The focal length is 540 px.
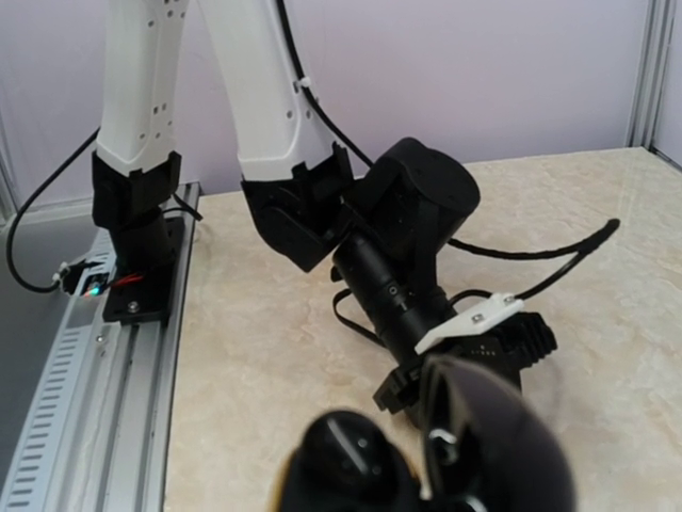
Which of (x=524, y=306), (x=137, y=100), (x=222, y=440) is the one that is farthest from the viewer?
(x=524, y=306)

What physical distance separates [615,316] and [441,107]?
43.5 cm

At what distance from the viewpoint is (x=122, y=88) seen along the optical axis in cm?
43.5

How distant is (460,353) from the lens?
31.9cm

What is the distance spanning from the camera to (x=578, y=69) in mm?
793

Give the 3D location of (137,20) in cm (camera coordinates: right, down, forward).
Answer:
(-15.3, -18.2, 38.7)

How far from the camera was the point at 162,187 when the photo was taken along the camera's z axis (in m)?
0.53

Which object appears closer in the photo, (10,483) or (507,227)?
(10,483)

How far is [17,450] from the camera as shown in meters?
0.39

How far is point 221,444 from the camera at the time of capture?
0.39 meters

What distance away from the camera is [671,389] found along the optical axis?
398 mm

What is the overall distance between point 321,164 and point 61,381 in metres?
0.30

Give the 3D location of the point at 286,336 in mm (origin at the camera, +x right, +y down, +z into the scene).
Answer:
(-45, 73, 494)

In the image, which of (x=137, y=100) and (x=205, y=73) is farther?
(x=205, y=73)

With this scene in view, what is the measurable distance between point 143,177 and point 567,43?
2.146 feet

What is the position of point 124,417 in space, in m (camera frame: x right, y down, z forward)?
(-0.173, 0.132, 0.418)

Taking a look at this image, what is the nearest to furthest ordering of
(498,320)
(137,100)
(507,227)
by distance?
(498,320) < (137,100) < (507,227)

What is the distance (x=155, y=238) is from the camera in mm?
571

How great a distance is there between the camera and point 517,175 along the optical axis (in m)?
0.74

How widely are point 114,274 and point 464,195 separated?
16.46 inches

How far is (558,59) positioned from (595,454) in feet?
2.09

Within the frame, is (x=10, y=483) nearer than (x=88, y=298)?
Yes

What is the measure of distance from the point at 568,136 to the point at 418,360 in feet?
2.19
